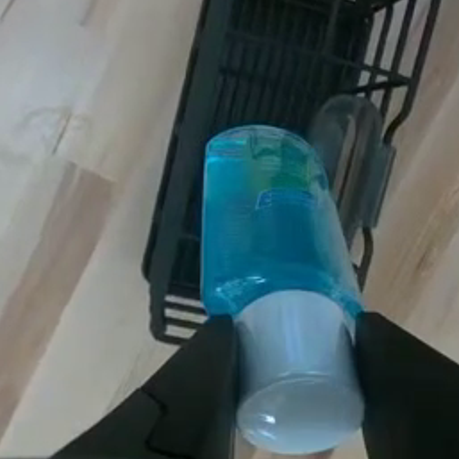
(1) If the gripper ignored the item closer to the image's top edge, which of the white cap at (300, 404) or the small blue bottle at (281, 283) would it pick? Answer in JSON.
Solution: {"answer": "the white cap"}
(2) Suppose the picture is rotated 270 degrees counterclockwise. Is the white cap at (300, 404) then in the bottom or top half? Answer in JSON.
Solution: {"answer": "bottom"}
